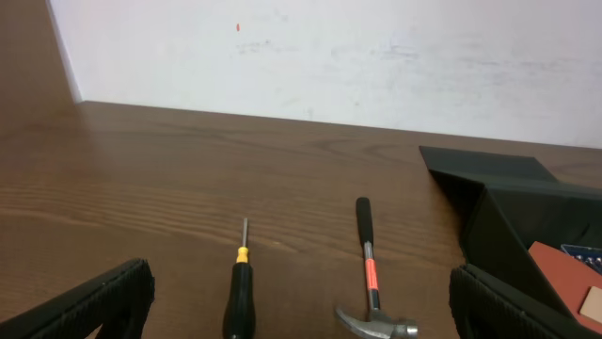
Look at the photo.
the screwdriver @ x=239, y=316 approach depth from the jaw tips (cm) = 9.5
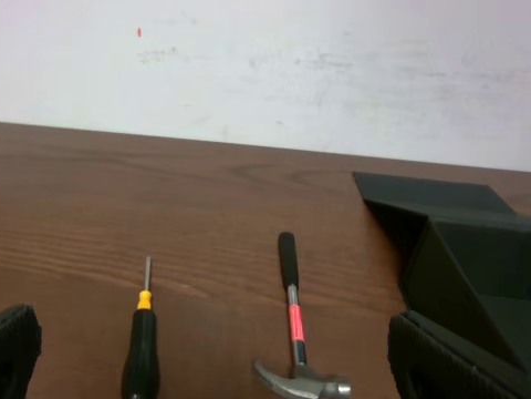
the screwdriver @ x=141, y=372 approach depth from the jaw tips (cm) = 9.5
